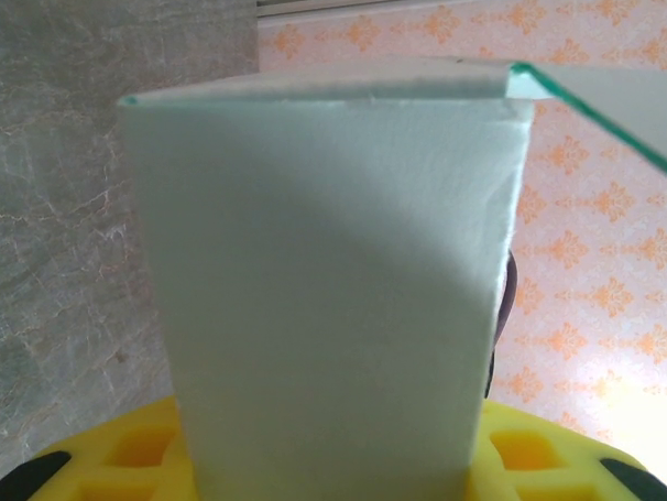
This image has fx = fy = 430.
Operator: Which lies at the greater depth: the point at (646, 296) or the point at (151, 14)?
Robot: point at (646, 296)
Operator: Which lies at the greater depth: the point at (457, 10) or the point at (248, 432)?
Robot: point at (457, 10)
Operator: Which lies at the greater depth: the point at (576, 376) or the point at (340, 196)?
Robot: point at (576, 376)
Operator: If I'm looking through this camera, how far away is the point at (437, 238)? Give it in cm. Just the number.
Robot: 5.0
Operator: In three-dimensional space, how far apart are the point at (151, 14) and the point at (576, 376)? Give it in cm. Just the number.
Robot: 74.0
